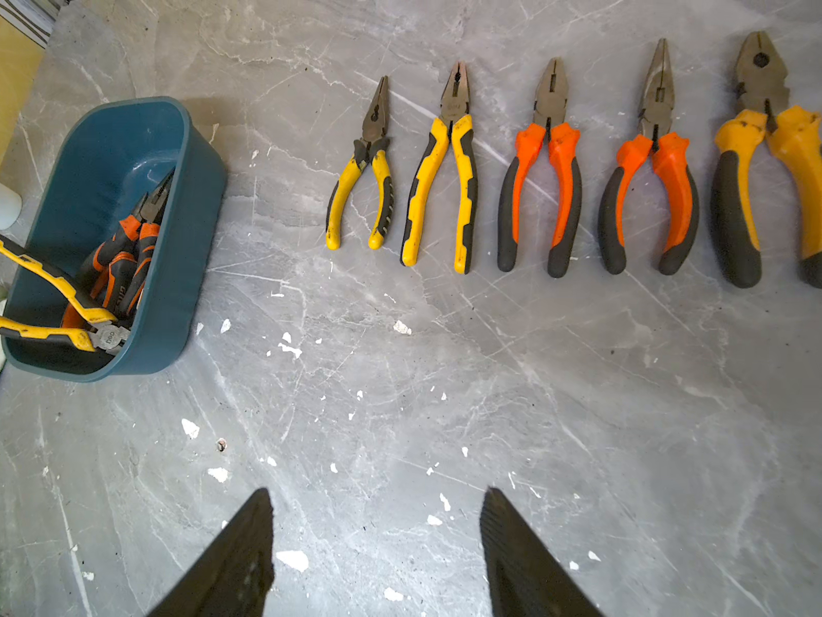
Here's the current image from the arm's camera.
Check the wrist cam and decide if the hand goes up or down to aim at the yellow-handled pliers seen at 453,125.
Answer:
up
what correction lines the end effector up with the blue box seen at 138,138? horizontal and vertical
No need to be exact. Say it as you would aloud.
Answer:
left: twenty-five centimetres; up: eight centimetres
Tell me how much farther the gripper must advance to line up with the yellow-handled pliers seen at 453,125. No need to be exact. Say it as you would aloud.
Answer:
twenty-six centimetres
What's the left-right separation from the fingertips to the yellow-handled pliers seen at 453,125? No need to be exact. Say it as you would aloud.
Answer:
right: seven centimetres
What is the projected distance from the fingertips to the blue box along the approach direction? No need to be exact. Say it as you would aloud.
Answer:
thirty-five centimetres
